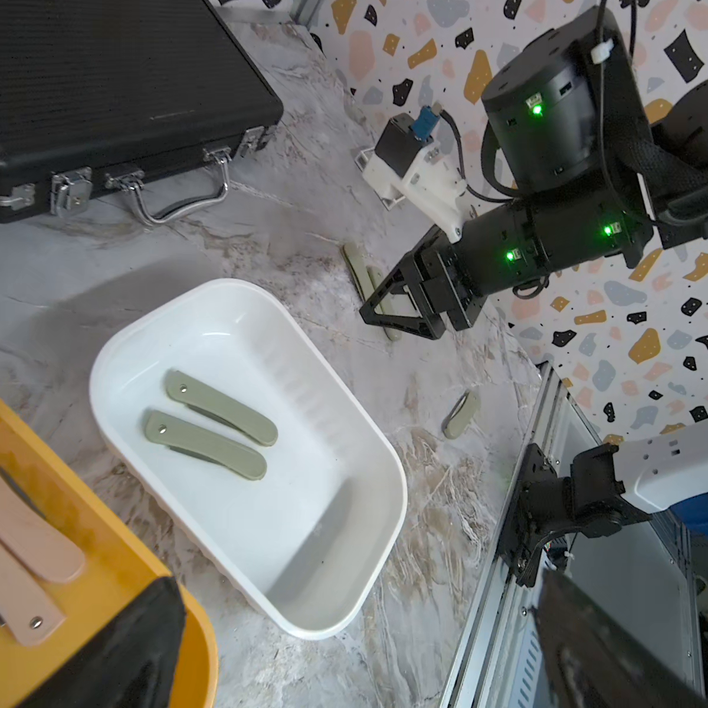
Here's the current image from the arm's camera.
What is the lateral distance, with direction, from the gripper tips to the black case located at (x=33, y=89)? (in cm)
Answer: left 22.2 cm
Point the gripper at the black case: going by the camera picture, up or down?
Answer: up
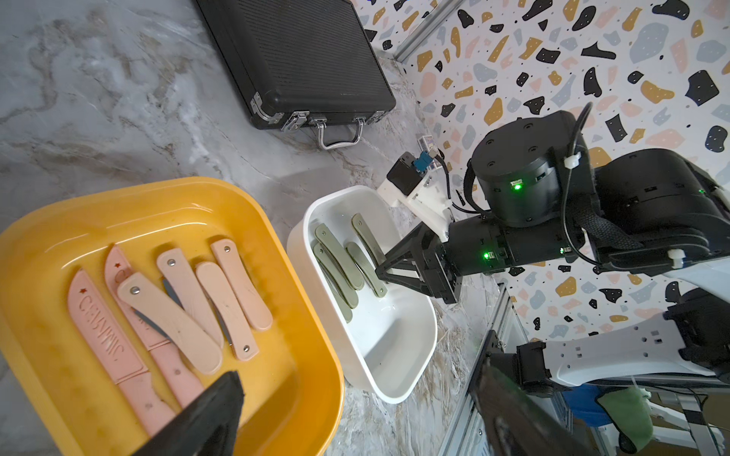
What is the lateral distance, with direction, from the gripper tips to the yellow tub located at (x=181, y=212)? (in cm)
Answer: left 16.7 cm
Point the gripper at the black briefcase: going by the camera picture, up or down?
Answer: up
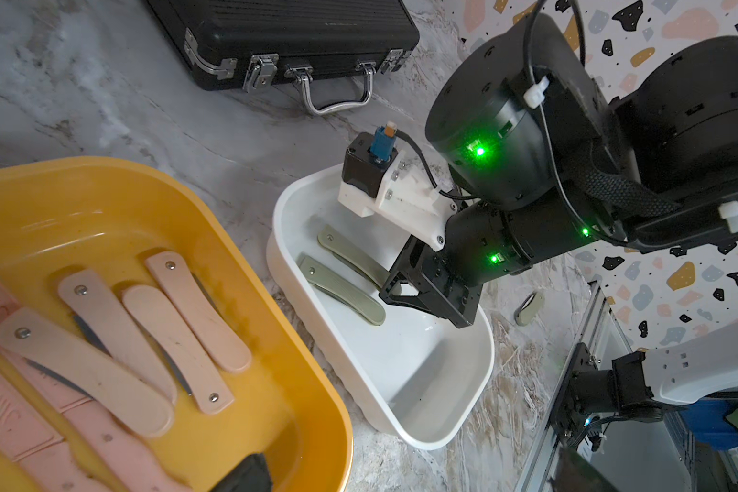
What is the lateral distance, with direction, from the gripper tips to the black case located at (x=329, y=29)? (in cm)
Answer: left 8.3 cm
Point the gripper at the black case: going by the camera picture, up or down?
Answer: up
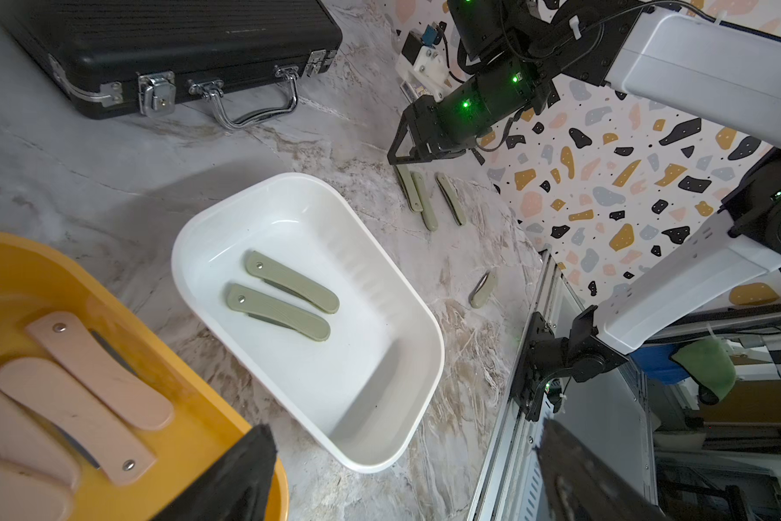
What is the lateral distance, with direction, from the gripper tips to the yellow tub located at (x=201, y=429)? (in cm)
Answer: left 15.4 cm
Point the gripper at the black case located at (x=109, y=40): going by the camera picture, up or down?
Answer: up
